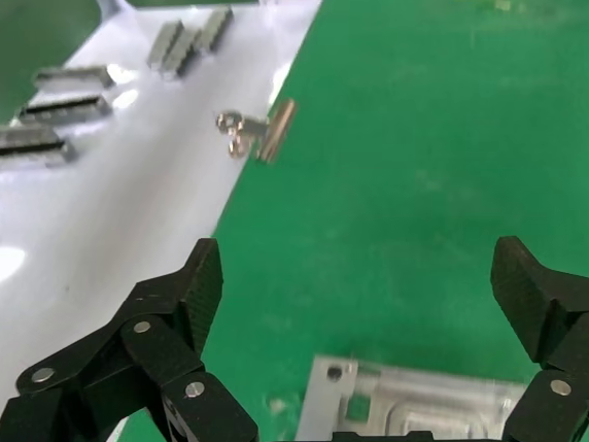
> Which is the more distant of pixel 563,216 and pixel 99,164?
Pixel 99,164.
> Distance from pixel 444,197 to pixel 348,149?
~3.4in.
> For this image, determine the depth of pixel 444,197.
~12.2in.
> How far off is pixel 198,166 from pixel 99,164?
~5.1in.
